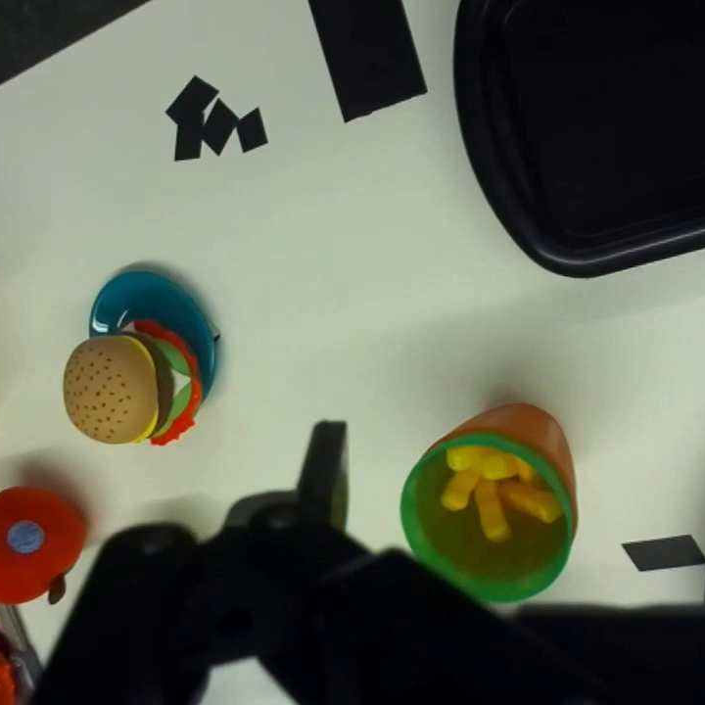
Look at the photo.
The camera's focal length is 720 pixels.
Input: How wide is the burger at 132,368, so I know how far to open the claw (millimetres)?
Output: Roughly 78 mm
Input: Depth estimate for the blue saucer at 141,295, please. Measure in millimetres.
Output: Roughly 454 mm
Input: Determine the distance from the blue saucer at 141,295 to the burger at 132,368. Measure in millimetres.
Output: Roughly 65 mm
